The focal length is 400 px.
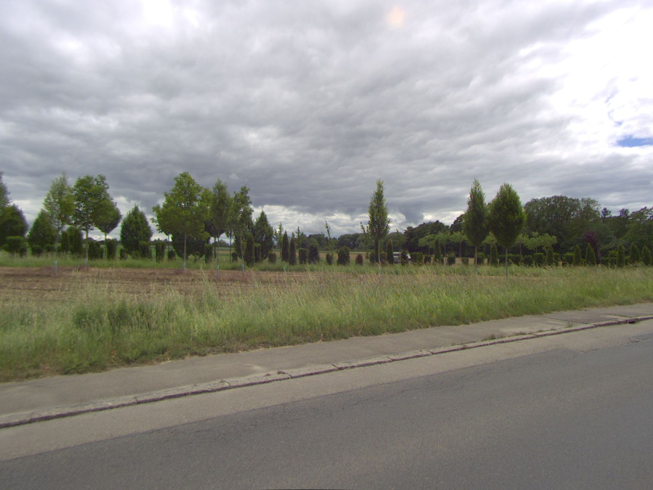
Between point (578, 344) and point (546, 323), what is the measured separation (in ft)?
5.90

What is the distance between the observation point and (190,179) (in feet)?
72.1

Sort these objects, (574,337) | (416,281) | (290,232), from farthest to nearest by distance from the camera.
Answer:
(290,232), (416,281), (574,337)

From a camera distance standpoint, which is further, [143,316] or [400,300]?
[400,300]

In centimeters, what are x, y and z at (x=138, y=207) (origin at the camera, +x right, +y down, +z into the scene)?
(-1942, -371, 4084)

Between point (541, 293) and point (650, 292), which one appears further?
point (650, 292)

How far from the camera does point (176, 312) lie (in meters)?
6.53

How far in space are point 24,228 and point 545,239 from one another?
54.1 meters

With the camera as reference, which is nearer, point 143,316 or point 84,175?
point 143,316

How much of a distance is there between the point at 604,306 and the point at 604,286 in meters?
2.92

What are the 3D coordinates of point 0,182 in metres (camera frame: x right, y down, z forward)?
(-16.39, -3.02, 19.52)

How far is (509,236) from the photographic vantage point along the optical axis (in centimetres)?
2293

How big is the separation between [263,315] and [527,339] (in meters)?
4.76

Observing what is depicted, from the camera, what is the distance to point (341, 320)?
7435 millimetres

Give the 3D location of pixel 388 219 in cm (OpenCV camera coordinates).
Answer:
(306, -122, 2018)

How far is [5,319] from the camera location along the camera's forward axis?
664cm

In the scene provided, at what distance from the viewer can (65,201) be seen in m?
19.4

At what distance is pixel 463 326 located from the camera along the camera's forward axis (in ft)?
26.5

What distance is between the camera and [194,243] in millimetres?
40116

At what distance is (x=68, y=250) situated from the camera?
36.5 metres

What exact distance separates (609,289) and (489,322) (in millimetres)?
7818

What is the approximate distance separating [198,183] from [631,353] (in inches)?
818

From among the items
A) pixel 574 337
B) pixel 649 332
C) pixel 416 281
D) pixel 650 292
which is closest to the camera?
pixel 574 337
